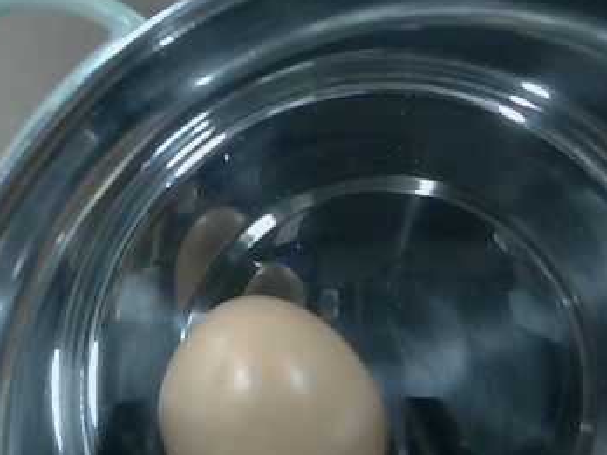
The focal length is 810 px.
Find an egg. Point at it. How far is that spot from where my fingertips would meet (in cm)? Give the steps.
Where the fingertips would meet: at (273, 449), depth ≈ 16.0 cm
Egg: at (272, 419), depth ≈ 15.7 cm
Ahead = object depth − fingertip depth = 15.7 − 16.0 = -0.3 cm
Right of the fingertips ≈ 0.0 cm
Down from the fingertips ≈ -0.7 cm
Straight-line distance = √(ahead² + right² + down²) = √((-0.3)² + 0.0² + (-0.7)²) = 0.8 cm
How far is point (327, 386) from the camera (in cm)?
16.2
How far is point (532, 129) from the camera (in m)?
0.239
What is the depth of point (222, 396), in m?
0.162
